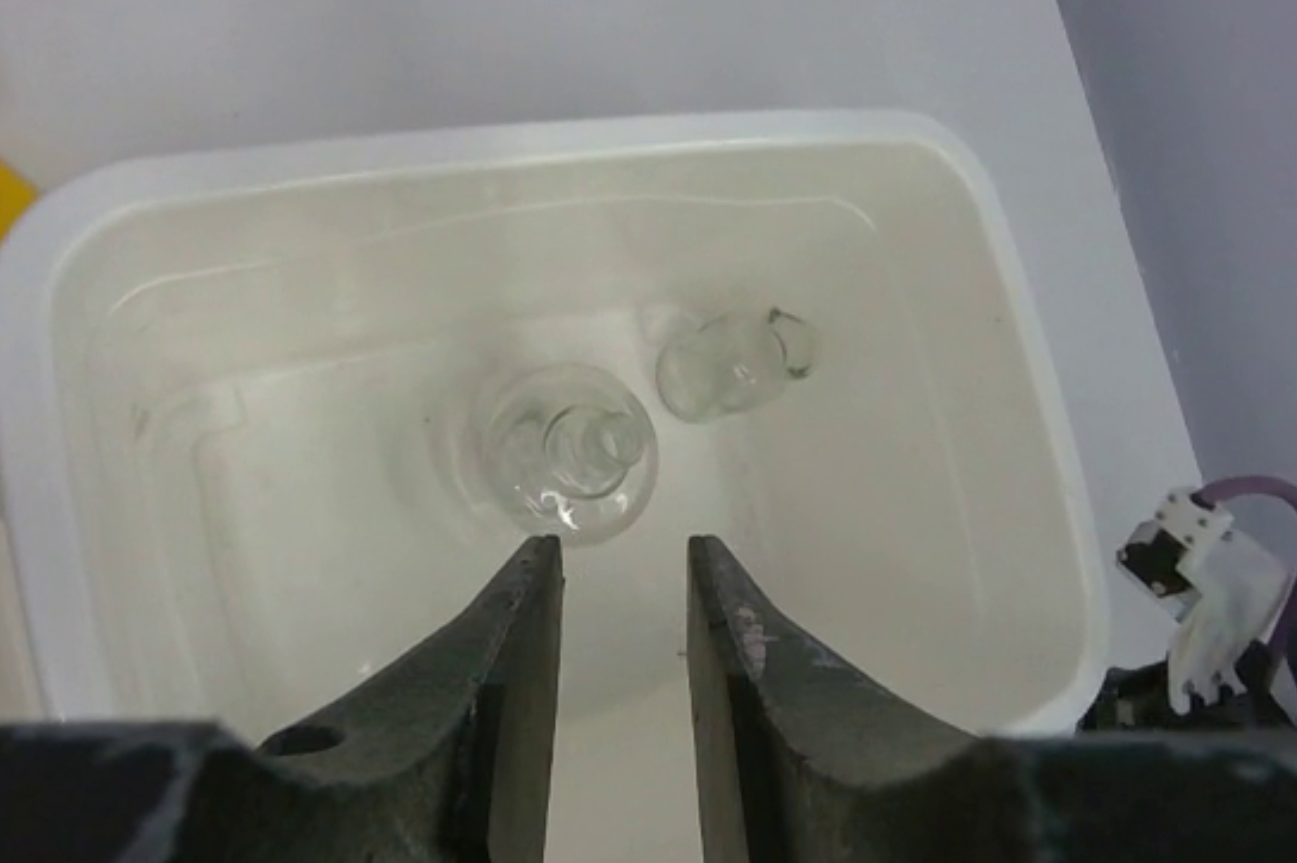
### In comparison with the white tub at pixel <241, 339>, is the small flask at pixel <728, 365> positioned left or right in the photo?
right

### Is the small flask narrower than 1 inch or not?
no

